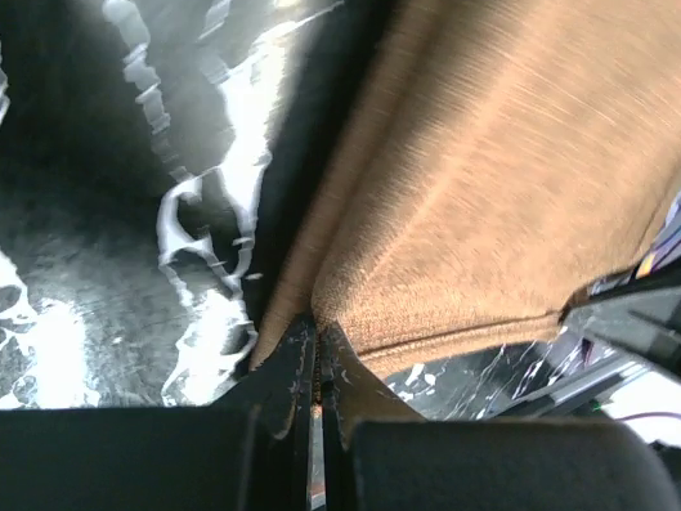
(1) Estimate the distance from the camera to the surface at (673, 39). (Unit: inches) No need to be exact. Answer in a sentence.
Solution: The camera is 8 inches from the surface at (673, 39).
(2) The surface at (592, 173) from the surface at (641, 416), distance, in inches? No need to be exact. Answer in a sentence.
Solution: The distance is about 20 inches.
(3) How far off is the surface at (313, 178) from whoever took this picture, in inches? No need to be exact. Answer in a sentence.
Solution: The camera is 5 inches from the surface at (313, 178).
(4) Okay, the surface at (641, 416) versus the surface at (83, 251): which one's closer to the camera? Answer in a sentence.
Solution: That's the surface at (83, 251).
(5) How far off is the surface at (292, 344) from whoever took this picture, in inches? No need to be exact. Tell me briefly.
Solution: About 5 inches from the camera.
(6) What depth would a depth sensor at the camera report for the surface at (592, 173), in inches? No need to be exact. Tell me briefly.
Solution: 9 inches from the camera.
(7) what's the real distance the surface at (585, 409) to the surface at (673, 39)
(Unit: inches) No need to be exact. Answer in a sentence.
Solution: I'd say 18 inches.
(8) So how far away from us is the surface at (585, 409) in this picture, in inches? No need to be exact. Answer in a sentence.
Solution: The surface at (585, 409) sits about 21 inches away.
